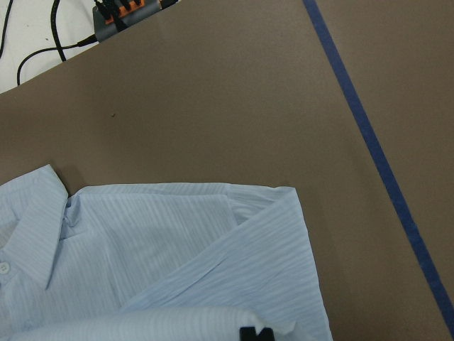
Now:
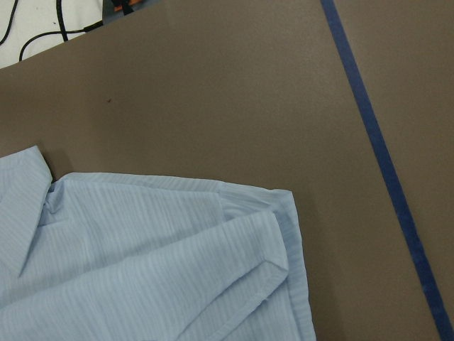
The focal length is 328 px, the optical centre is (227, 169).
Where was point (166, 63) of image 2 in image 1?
[164, 76]
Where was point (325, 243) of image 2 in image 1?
[328, 232]
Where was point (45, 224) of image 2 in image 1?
[65, 237]
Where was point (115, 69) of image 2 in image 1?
[116, 85]
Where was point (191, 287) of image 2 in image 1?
[209, 283]
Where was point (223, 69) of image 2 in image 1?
[219, 77]
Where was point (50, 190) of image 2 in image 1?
[67, 205]
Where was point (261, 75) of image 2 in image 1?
[255, 80]
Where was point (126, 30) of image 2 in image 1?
[123, 47]
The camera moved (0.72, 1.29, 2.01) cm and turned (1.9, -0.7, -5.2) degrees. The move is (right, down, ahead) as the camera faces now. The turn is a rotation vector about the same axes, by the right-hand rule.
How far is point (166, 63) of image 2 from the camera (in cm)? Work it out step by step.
In image 1: (164, 76)
Lens distortion: small
With the camera's turn undone = (164, 76) rotated by (-1.9, 0.7, 5.2) degrees = (177, 83)
Shift in y = 83 - 63 = 20 px
Pixels from centre = 83 - 169 = -86 px
Depth = (focal length * move down - pixels from centre * move ahead) / shift = (328 * 1.29 - (-86) * 2.01) / 20 = (423.12 - (-172.86)) / 20 = 595.98 / 20 = 29.8 cm
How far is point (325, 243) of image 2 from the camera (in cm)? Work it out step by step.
In image 1: (328, 232)
Lens distortion: small
With the camera's turn undone = (328, 232) rotated by (-1.9, 0.7, 5.2) degrees = (326, 253)
Shift in y = 253 - 243 = 10 px
Pixels from centre = 253 - 169 = 84 px
Depth = (focal length * move down - pixels from centre * move ahead) / shift = (328 * 1.29 - 84 * 2.01) / 10 = (423.12 - 168.84) / 10 = 254.28 / 10 = 25.4 cm
